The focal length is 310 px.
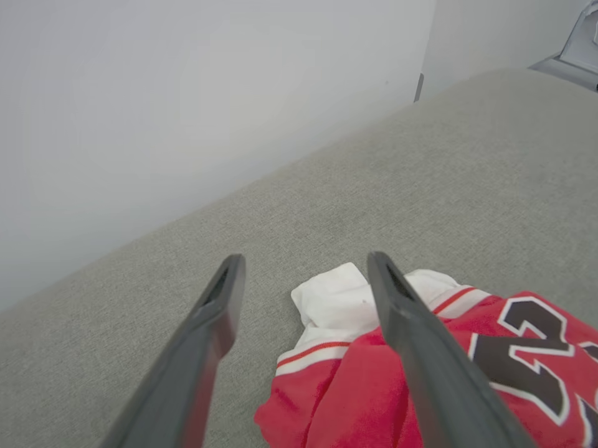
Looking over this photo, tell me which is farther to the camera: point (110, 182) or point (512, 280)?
point (110, 182)

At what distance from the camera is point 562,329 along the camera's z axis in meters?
0.161

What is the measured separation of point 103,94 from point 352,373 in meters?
0.371

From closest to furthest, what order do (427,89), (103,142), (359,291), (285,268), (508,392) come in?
(508,392), (359,291), (285,268), (103,142), (427,89)

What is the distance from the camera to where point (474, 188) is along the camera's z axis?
0.328 metres

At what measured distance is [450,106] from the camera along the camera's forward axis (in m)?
0.463

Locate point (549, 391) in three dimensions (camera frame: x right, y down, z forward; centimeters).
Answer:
(11.0, 7.4, 12.9)

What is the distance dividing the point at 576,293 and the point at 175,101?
468mm

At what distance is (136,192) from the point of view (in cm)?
42.6

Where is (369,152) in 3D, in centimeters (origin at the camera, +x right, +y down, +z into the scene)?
(9.3, -9.4, 39.9)

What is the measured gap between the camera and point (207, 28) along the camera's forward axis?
35.5 cm

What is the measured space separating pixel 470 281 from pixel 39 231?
1.595 ft

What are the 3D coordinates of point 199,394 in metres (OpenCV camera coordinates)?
(-0.021, 0.035, 0.064)

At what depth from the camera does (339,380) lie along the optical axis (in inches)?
7.07

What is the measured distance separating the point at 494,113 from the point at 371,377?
0.435m

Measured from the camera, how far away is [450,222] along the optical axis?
0.300 meters

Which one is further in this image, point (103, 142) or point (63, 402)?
point (103, 142)

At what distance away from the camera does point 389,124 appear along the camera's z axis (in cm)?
44.5

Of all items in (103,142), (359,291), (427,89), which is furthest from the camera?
(427,89)

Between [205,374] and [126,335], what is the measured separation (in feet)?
0.808

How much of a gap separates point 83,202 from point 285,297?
30.3 centimetres

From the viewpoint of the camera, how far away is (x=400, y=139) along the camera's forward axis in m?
0.414

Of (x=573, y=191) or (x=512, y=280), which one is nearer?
(x=512, y=280)
